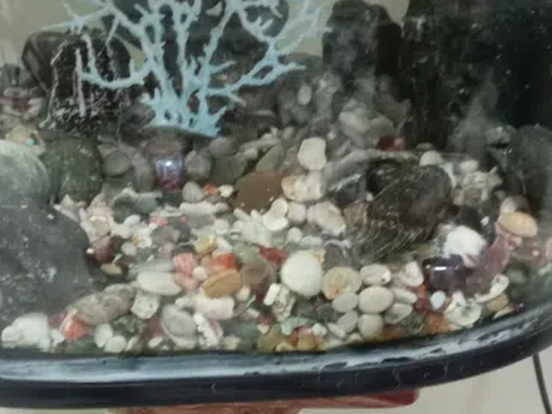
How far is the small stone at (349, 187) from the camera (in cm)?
79.3
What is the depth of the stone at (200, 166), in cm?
76.5
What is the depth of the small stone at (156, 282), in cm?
69.4
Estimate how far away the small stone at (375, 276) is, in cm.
67.0
